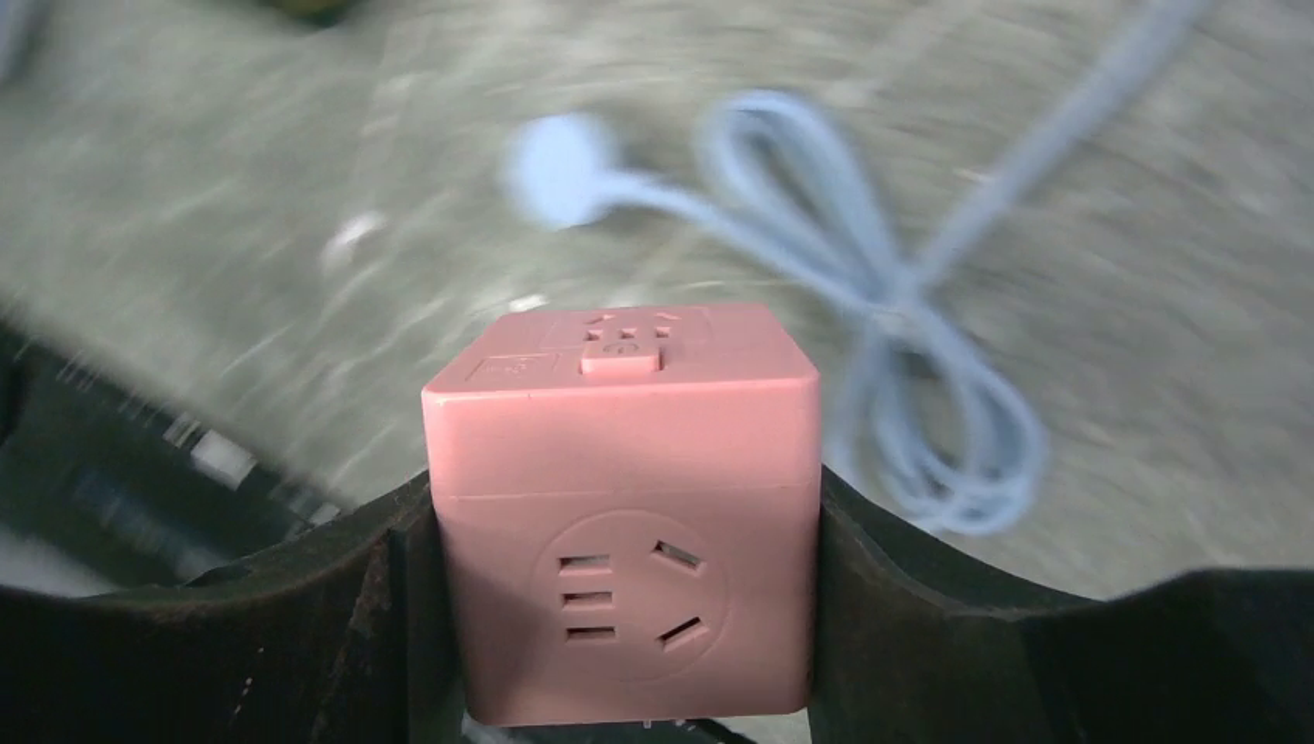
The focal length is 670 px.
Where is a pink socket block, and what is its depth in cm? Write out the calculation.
Pixel: (622, 422)
Edges: (440, 522), (818, 506)
Apparent size = √((818 − 440)² + (522 − 506)²) = 378 px
Actual size ≈ 5.6 cm
Distance from the camera = focal length × actual size ÷ apparent size = 670 × 5.6 ÷ 378 = 9.9 cm
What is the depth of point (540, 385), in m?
0.10
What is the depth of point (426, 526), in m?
0.10
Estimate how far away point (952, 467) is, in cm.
25.2
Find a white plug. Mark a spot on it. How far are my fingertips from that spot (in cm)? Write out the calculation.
Where the fingertips would meet: at (643, 453), depth ≈ 14.9 cm
White plug: at (563, 166), depth ≈ 22.1 cm
Forward = object depth − fingertip depth = 22.1 − 14.9 = 7.2 cm
Right of the fingertips ≈ -2.9 cm
Down from the fingertips ≈ -8.5 cm
Total distance = √(forward² + right² + down²) = √(7.2² + (-2.9)² + (-8.5)²) = 11.5 cm
